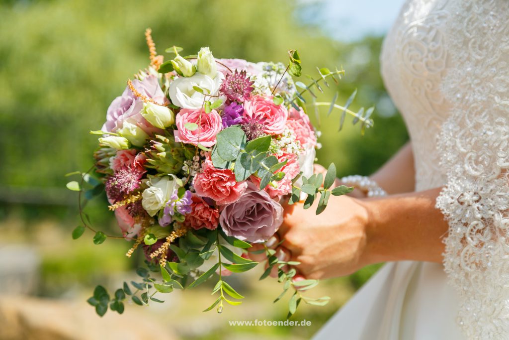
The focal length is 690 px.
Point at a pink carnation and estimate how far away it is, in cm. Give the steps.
Position in the image: (218, 184)
Edges: (196, 175), (241, 194)
Span in the image = sqrt((241 - 196)**2 + (194 - 175)**2) = 49 px
Actual span ~ 4.9 cm
Depth = focal length * actual span / span in the image = 690 * 4.9 / 49 = 69.0 cm
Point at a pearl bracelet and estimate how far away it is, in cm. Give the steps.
Position in the image: (364, 185)
Edges: (343, 176), (386, 194)
Span in the image = sqrt((386 - 343)**2 + (194 - 176)**2) = 47 px
Actual span ~ 6.3 cm
Depth = focal length * actual span / span in the image = 690 * 6.3 / 47 = 92.5 cm
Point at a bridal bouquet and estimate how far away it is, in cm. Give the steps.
Position in the image: (207, 170)
Edges: (103, 313), (294, 50)
Span in the image = sqrt((294 - 103)**2 + (313 - 50)**2) = 325 px
Actual span ~ 33.3 cm
Depth = focal length * actual span / span in the image = 690 * 33.3 / 325 = 70.7 cm
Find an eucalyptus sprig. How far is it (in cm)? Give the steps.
Position in the image: (319, 189)
Edges: (289, 200), (353, 186)
Span in the image = sqrt((353 - 289)**2 + (200 - 186)**2) = 66 px
Actual span ~ 6.6 cm
Depth = focal length * actual span / span in the image = 690 * 6.6 / 66 = 69.0 cm
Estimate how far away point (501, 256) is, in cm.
70.7
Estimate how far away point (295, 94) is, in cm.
74.1
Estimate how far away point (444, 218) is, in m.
0.733
